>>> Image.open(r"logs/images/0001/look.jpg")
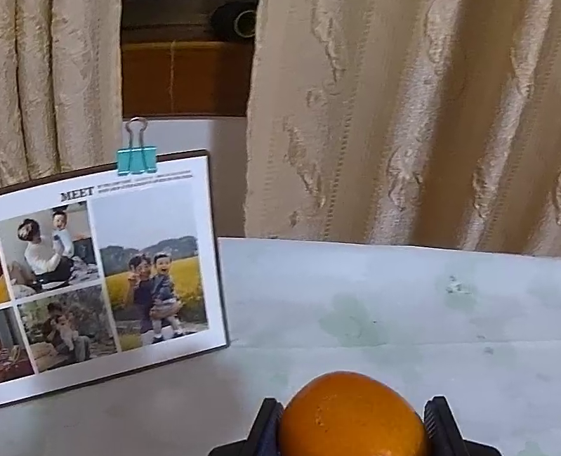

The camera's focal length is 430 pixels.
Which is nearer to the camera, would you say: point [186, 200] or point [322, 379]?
Point [322, 379].
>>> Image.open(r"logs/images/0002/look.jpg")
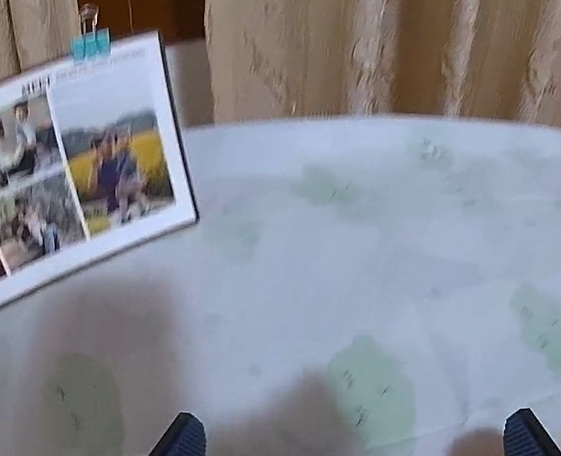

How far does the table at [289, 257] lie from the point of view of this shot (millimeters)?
282 millimetres.
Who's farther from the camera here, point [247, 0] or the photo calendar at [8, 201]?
Point [247, 0].
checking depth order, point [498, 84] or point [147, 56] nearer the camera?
Point [147, 56].
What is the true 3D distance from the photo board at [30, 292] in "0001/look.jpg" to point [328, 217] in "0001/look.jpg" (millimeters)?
469 millimetres.
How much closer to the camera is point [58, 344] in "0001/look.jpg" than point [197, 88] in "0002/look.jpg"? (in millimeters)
395 millimetres.
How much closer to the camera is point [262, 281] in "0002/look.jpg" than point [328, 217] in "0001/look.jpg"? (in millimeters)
382 millimetres.
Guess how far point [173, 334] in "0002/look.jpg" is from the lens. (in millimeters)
236 millimetres.
